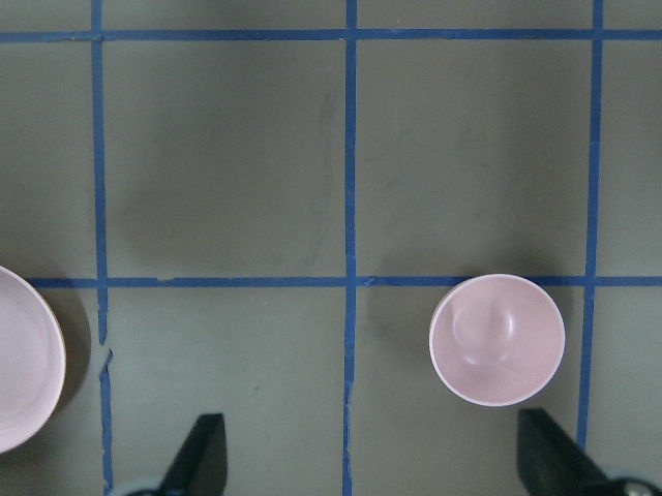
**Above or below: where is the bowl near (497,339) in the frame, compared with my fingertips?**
above

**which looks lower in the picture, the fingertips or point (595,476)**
point (595,476)

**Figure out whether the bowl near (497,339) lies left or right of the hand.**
right

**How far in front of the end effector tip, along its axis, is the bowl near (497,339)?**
12 in

